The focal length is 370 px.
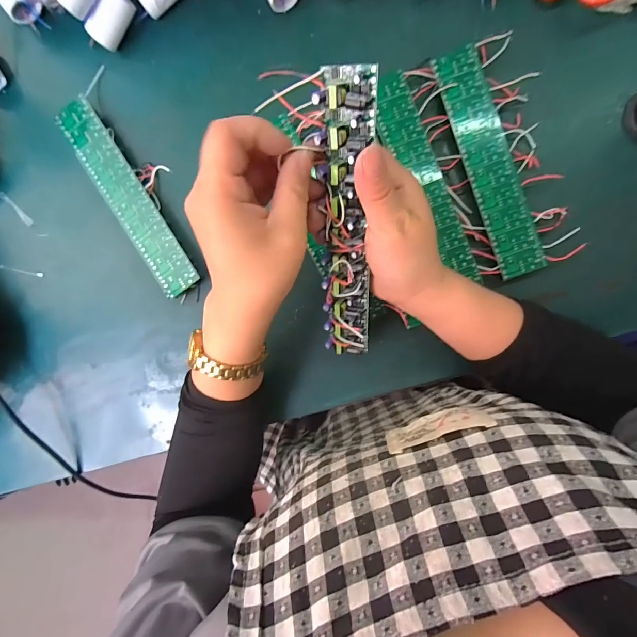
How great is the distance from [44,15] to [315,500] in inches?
19.36

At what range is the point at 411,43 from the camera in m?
0.360

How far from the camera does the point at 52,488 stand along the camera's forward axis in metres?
0.553

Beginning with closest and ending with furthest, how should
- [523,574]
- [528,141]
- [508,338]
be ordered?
[523,574], [508,338], [528,141]

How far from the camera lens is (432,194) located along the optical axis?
339 mm

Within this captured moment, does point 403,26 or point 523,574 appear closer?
point 523,574

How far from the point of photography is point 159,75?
37.9 centimetres

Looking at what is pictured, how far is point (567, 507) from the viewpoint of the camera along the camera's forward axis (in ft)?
0.494

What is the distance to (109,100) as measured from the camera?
1.240ft

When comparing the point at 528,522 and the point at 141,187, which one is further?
the point at 141,187

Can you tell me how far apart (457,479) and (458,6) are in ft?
1.319

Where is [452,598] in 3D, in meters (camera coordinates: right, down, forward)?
(0.053, 0.112, 0.140)

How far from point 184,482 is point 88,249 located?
0.248 metres

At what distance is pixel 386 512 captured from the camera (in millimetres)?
174

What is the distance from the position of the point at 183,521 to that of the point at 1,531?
1.322 feet

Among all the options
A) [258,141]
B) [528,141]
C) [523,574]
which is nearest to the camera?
[523,574]

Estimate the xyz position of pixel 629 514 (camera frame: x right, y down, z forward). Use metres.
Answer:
(0.123, 0.078, 0.142)

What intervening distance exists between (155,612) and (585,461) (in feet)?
0.837

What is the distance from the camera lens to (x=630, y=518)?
141mm

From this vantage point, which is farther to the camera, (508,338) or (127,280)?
(127,280)

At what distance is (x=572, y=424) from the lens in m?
0.194

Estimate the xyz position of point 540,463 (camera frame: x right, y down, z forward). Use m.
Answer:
(0.104, 0.069, 0.169)

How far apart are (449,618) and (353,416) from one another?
0.230 meters
